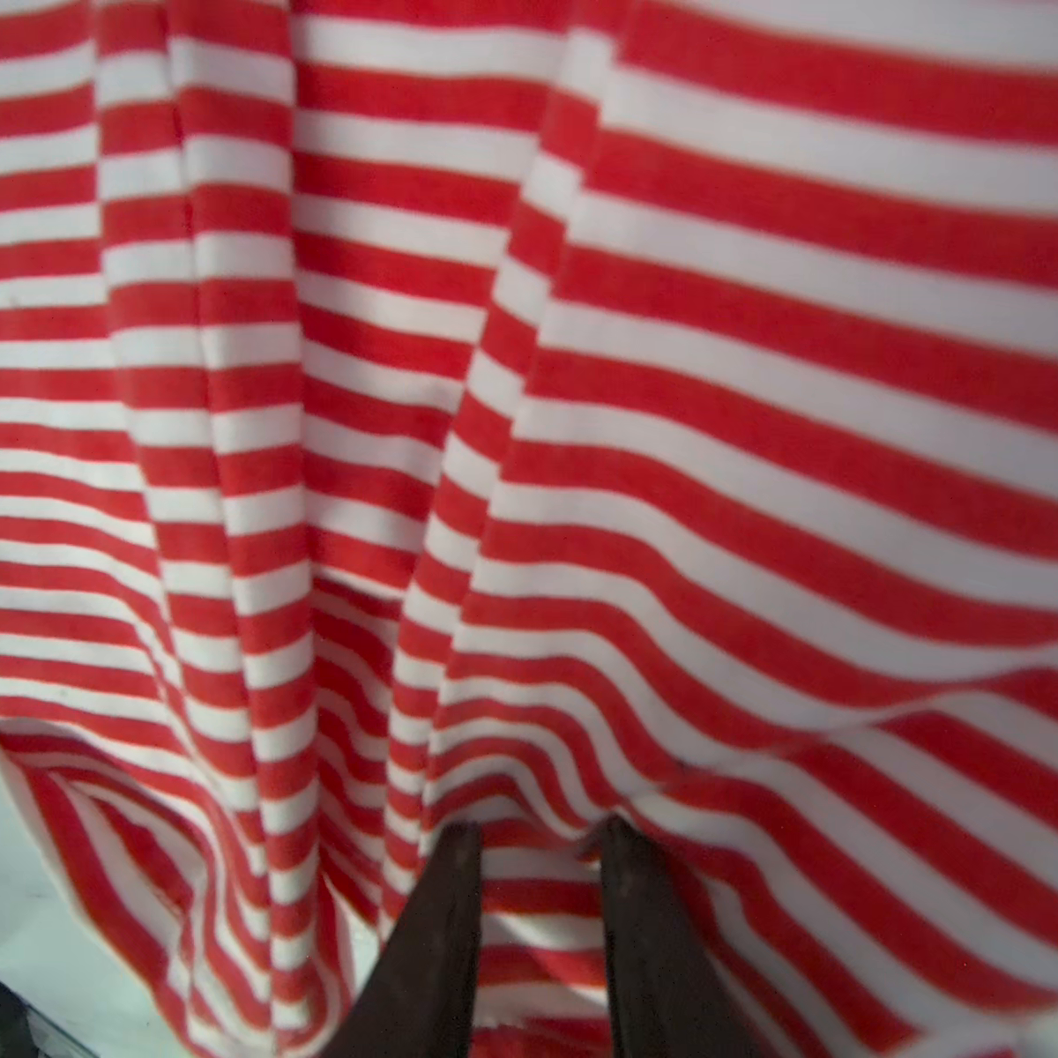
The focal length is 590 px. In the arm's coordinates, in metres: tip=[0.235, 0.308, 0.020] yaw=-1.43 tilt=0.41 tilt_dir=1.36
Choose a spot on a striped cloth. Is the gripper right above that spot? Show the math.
Striped cloth: at (718, 420)
Where the gripper would land: (538, 856)
Offset right in the image ≈ 0.022 m
Offset up in the image ≈ 0.068 m
Image right, in the arm's axes = (cos(yaw), sin(yaw)) = (cos(-1.43), sin(-1.43)) = (0.140, -0.990)
Image up, in the arm's axes = (-sin(yaw), cos(yaw)) = (0.990, 0.140)
Move = offset right × image right + offset up × image up = 0.022 × (0.140, -0.990) + 0.068 × (0.990, 0.140) = (0.070, -0.012) m
New position = tip + move = (0.235, 0.308) + (0.070, -0.012) = (0.305, 0.296) m
Length of the move = √(0.070² + (-0.012)²) = 0.071 m
Lined up (within 0.02 m)? 0.071 ≥ 0.02, so no
